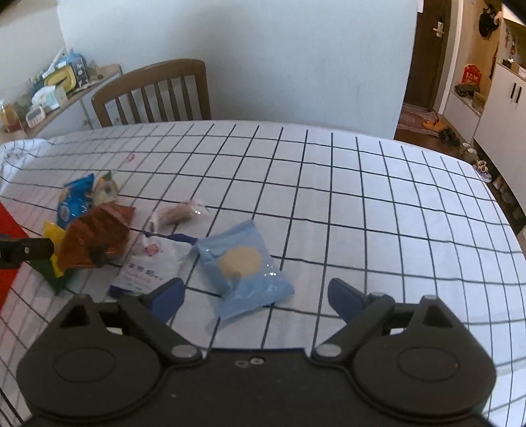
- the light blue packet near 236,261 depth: 20 cm.
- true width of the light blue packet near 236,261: 6 cm.
